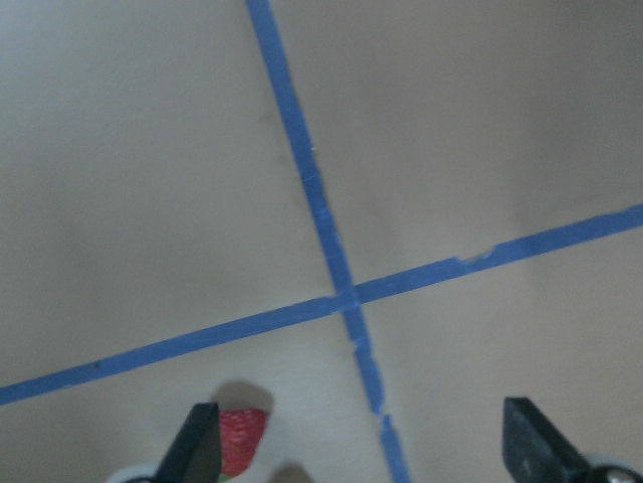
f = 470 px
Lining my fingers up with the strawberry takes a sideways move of 52 millimeters to the left.
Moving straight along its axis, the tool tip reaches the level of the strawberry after 63 millimeters.
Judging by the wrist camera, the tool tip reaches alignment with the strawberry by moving down.
